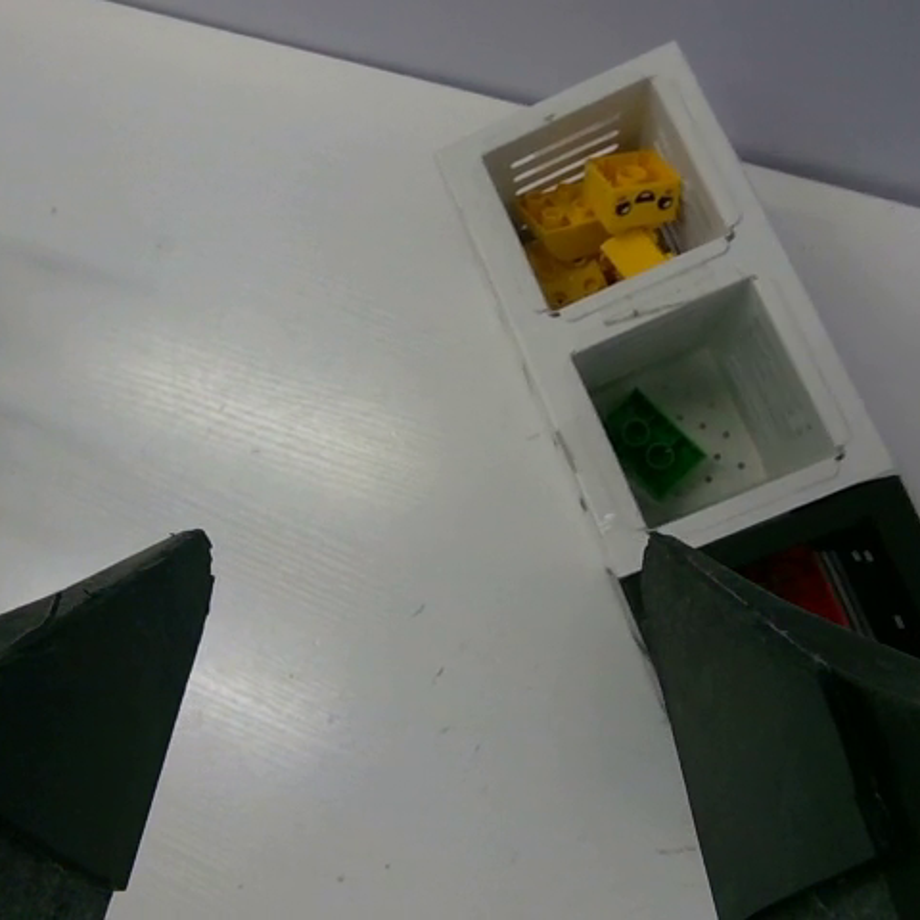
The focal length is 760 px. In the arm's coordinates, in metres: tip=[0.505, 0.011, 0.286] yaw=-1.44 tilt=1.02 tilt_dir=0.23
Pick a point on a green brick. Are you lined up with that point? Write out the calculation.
Green brick: pixel (658, 455)
Going straight down, the gripper lands at: (519, 557)
Gap right in the image ≈ 0.071 m
Gap up in the image ≈ 0.049 m
Image right, in the arm's axes = (cos(yaw), sin(yaw)) = (cos(-1.44), sin(-1.44)) = (0.130, -0.991)
Image up, in the arm's axes = (-sin(yaw), cos(yaw)) = (0.991, 0.130)
Move = gap right * image right + gap up * image up = 0.071 * (0.130, -0.991) + 0.049 * (0.991, 0.130) = (0.058, -0.064) m
Target = tip + move = (0.505, 0.011) + (0.058, -0.064) = (0.563, -0.053) m
Distance to move = sqrt(0.058^2 + (-0.064)^2) = 0.086 m
Lined up (within 0.02 m)? 0.086 >= 0.02, so no
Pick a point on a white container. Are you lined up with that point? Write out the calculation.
White container: pixel (717, 334)
Going straight down, the gripper lands at: (519, 557)
Gap right in the image ≈ 0.098 m
Gap up in the image ≈ 0.104 m
Image right, in the arm's axes = (cos(yaw), sin(yaw)) = (cos(-1.44), sin(-1.44)) = (0.130, -0.991)
Image up, in the arm's axes = (-sin(yaw), cos(yaw)) = (0.991, 0.130)
Move = gap right * image right + gap up * image up = 0.098 * (0.130, -0.991) + 0.104 * (0.991, 0.130) = (0.116, -0.084) m
Target = tip + move = (0.505, 0.011) + (0.116, -0.084) = (0.621, -0.073) m
Distance to move = sqrt(0.116^2 + (-0.084)^2) = 0.143 m
Lined up (within 0.02 m)? 0.143 >= 0.02, so no
